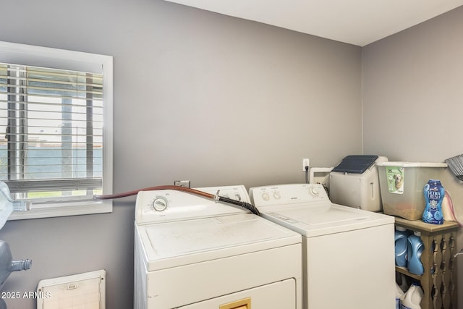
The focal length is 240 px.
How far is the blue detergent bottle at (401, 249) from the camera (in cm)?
177.1
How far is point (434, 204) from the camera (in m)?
1.679
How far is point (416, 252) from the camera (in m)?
1.664
